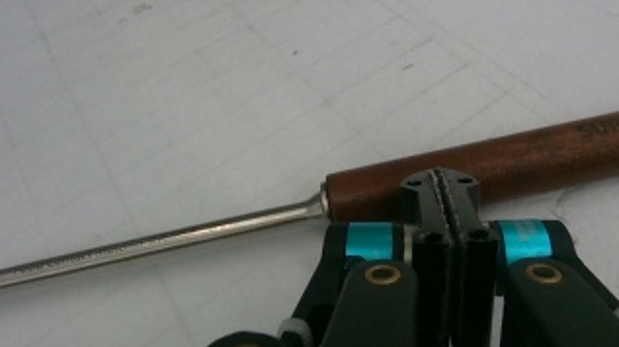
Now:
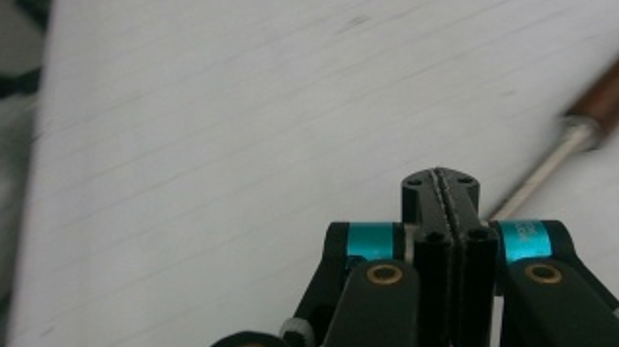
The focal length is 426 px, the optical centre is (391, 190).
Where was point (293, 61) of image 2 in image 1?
[69, 53]
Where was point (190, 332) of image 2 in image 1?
out of view
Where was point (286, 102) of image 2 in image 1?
[59, 94]
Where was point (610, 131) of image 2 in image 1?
moved
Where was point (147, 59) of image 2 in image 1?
out of view
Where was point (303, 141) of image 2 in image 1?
[80, 129]
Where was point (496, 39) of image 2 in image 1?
[282, 7]
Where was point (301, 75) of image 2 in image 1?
[78, 65]
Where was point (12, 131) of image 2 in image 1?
out of view
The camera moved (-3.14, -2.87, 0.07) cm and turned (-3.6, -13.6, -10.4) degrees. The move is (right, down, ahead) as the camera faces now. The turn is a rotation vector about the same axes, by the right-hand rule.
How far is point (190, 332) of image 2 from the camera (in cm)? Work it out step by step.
Match in image 1: out of view, so can't triangulate
Estimated depth ≈ 13.4 cm
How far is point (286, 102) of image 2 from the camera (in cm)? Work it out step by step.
Match in image 1: (59, 94)
Lens distortion: small
Corrected for the turn = (59, 94) rotated by (3.6, 13.6, 10.4) degrees = (215, 37)
Shift in x = 215 − 286 = -71 px
Pixels from centre = 215 − 391 = -176 px
Depth = (focal length × move right − pixels from centre × move ahead) ÷ shift = (426 × (-3.14) − (-176) × 0.07) ÷ (-71) = (-1337.64 − (-12.32)) ÷ (-71) = -1325.32 ÷ (-71) = 18.7 cm
